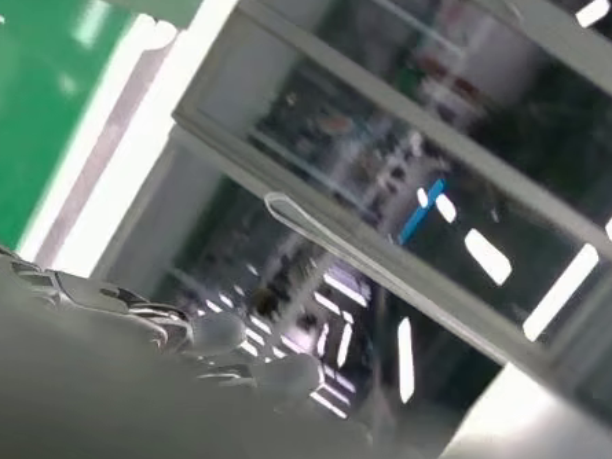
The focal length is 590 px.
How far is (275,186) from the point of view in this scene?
2.698 meters

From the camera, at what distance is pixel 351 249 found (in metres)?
2.685

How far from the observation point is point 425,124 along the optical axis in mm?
2733

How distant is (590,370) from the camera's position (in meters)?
2.625

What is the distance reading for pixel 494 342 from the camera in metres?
2.642
